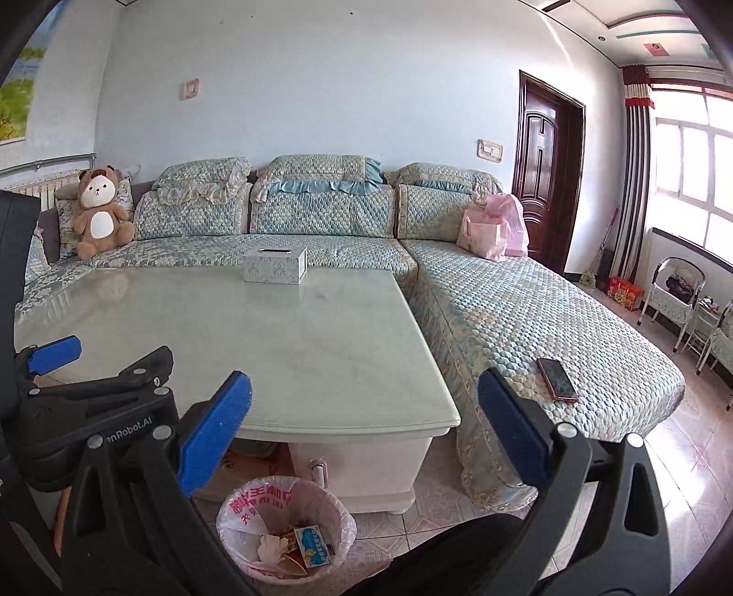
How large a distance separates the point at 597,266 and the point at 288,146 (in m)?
3.570

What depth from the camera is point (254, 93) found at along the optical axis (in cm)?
162.4

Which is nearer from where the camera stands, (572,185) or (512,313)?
(512,313)

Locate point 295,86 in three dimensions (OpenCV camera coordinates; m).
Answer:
(-0.538, -1.566, 1.654)

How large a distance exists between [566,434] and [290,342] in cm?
55.4

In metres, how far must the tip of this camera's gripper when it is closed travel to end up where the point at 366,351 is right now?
0.443

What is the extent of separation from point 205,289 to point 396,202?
1306 millimetres

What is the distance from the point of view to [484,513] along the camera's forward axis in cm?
59.0

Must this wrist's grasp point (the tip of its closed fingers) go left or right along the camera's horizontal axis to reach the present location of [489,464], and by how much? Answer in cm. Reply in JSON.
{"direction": "right", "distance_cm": 28.1}

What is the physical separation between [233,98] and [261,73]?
0.289 meters

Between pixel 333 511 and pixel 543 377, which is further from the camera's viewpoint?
pixel 543 377

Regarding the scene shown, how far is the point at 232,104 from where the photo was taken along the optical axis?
1.628 m

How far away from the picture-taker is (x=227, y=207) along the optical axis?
5.204 feet

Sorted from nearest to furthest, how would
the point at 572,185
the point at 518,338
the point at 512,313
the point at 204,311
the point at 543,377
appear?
the point at 543,377
the point at 204,311
the point at 518,338
the point at 512,313
the point at 572,185

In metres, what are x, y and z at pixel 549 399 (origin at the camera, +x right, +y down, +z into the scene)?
(0.403, 0.233, 0.498)

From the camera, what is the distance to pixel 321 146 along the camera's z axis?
1849 mm

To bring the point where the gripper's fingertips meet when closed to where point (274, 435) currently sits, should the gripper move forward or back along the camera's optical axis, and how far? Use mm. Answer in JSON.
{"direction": "forward", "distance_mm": 244}

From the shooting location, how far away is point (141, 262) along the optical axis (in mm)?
1118

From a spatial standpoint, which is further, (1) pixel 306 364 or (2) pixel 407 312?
(2) pixel 407 312

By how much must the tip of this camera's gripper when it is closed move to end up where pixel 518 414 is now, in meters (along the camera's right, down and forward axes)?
(0.056, 0.009, -0.040)

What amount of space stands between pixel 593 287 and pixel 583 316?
2392 millimetres

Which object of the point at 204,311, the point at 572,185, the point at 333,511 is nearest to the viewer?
the point at 333,511

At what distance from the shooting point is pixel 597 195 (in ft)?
7.383

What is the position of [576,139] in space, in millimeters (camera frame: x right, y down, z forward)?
(2269, -1679, 2066)

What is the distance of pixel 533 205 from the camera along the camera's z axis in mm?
2468

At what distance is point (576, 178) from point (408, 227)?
2176mm

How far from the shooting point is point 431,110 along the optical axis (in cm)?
184.0
